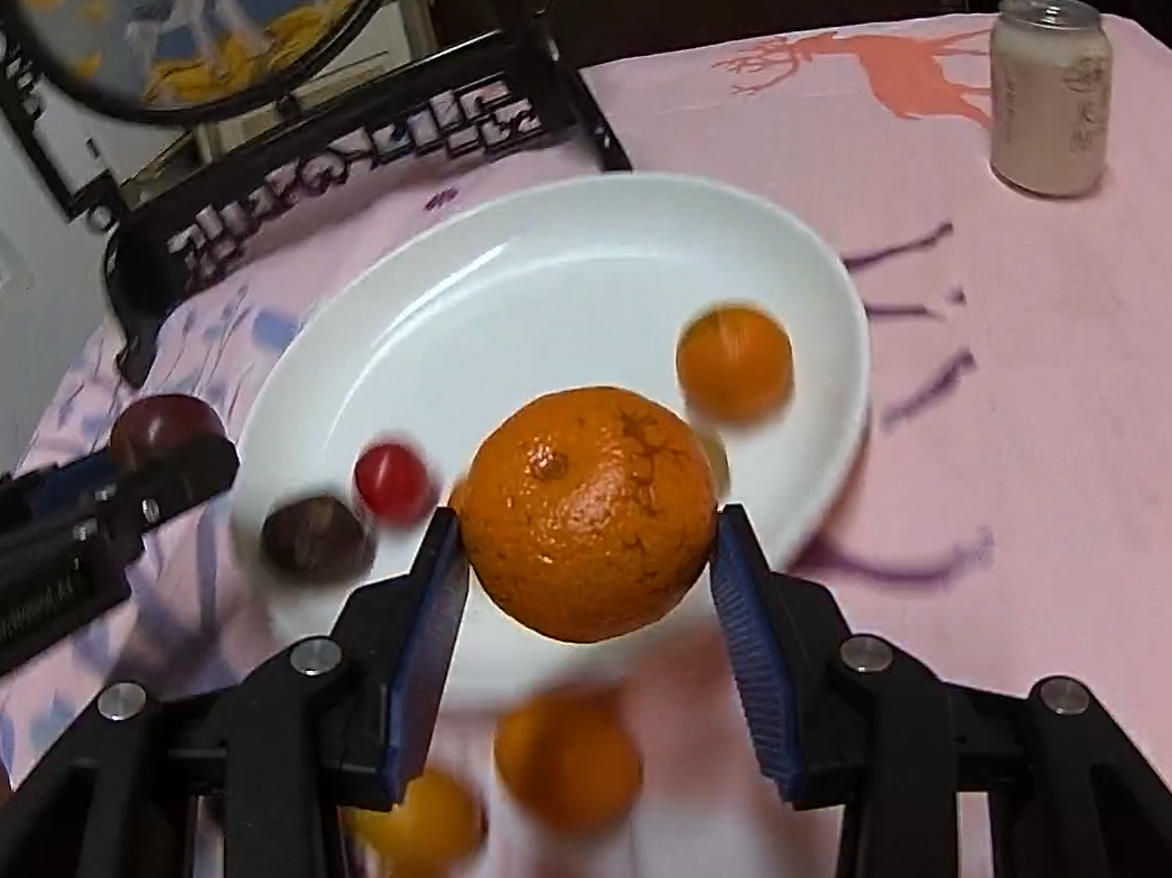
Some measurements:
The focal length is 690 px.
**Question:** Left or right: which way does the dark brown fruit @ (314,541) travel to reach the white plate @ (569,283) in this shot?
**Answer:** right

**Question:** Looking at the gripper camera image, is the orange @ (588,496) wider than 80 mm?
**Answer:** no

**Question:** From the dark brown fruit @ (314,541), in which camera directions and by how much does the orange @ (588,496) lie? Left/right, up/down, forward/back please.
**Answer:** 99 mm right, 44 mm up, 113 mm back

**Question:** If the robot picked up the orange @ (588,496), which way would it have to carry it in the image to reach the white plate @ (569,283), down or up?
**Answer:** up

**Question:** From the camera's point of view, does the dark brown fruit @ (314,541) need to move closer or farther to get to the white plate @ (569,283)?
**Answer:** farther

